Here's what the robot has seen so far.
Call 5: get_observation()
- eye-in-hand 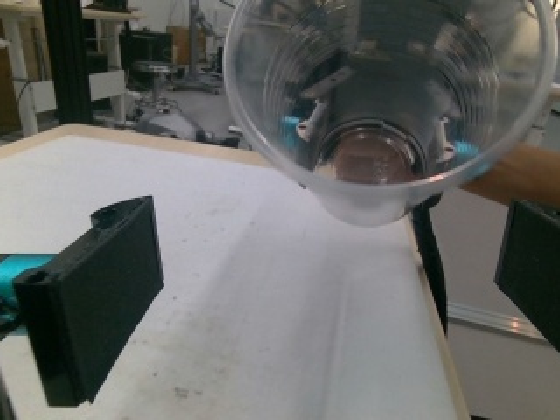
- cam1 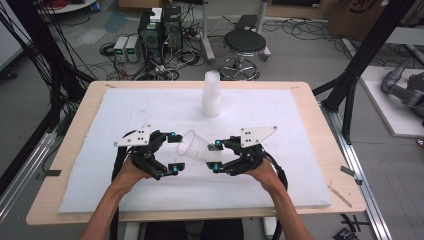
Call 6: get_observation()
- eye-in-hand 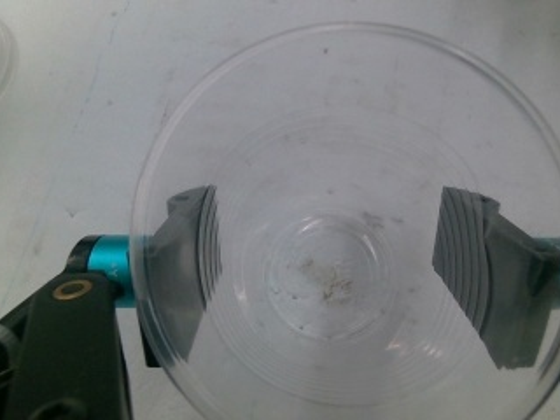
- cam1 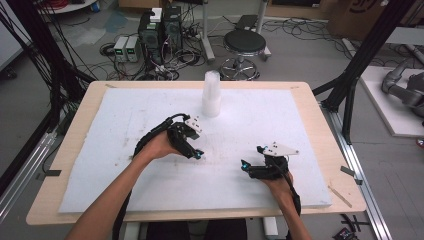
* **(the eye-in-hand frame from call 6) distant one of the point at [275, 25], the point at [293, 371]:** the point at [275, 25]
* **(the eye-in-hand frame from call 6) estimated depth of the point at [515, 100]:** 0.162 m
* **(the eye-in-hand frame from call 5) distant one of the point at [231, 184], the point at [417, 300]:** the point at [231, 184]
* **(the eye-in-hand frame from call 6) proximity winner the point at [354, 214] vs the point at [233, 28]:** the point at [354, 214]
